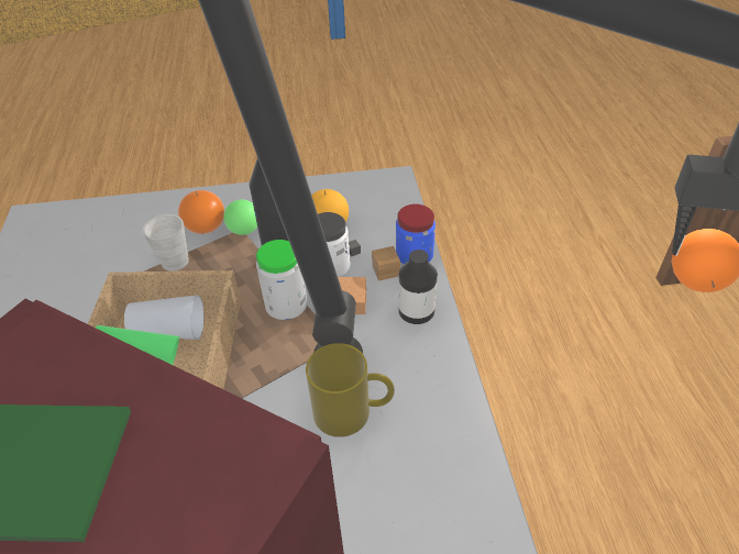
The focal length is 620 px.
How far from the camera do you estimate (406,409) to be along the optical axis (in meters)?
0.91

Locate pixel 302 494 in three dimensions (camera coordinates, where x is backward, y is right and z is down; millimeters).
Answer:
(-412, -44, 143)

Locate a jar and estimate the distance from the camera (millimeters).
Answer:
[280,280], 968 millimeters

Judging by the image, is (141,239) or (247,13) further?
(141,239)

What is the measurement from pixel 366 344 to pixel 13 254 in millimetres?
692

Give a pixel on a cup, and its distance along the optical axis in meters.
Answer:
[167, 317], 0.967 meters

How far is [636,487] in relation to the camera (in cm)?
165.0

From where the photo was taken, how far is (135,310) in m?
0.98

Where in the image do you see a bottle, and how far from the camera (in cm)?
[417,288], 96.7 cm

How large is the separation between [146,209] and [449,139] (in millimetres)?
1852

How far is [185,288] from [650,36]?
30.49 inches

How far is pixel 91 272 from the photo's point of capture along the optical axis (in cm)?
113.5

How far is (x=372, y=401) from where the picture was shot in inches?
35.03

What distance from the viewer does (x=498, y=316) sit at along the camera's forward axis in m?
2.09

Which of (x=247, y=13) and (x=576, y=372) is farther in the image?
(x=576, y=372)

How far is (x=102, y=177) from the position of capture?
2.69 m

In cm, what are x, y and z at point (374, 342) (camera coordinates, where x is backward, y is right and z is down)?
(-100.4, 0.8, 10.6)

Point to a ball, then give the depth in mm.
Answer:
[240, 217], 1145 mm

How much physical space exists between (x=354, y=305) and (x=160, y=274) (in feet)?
1.11

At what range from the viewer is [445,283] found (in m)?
1.09

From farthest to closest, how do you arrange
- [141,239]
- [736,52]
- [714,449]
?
[714,449], [141,239], [736,52]
